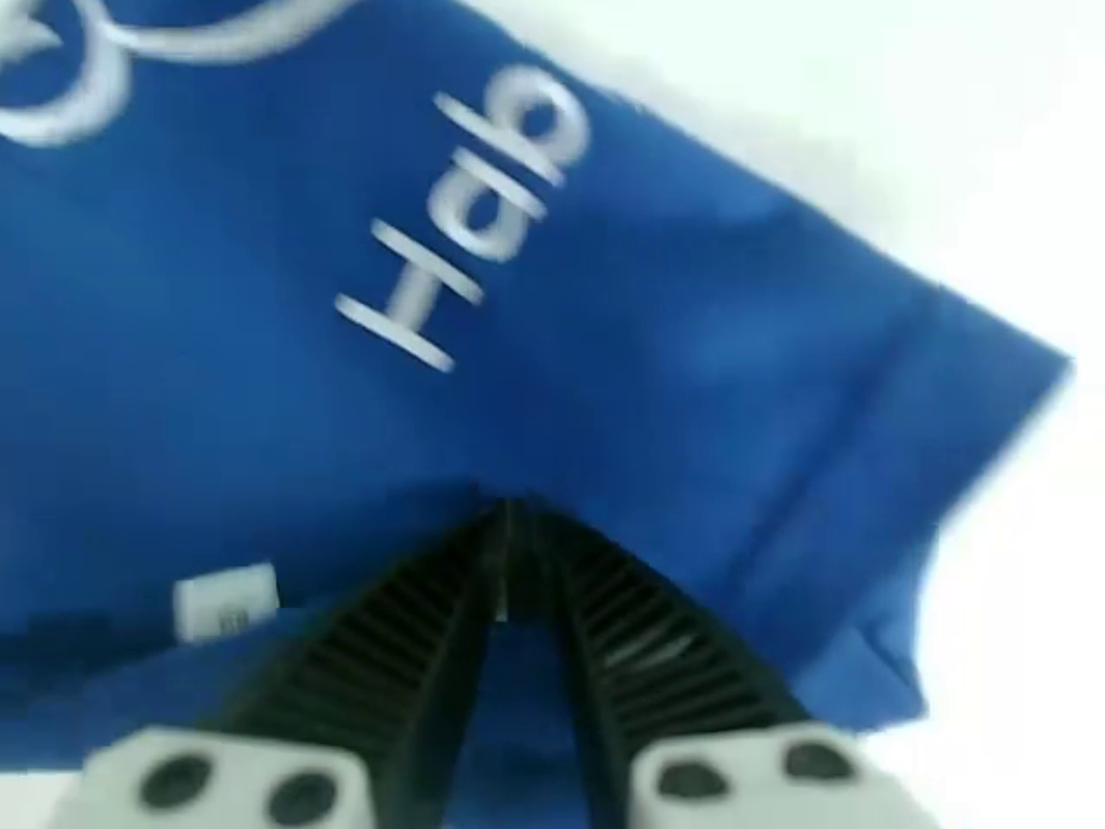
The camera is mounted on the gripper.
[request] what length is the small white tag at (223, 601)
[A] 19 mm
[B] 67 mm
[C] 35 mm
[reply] A
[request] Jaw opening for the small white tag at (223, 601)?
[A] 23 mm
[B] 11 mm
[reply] B
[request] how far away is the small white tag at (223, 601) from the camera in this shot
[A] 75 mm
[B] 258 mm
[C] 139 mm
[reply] C
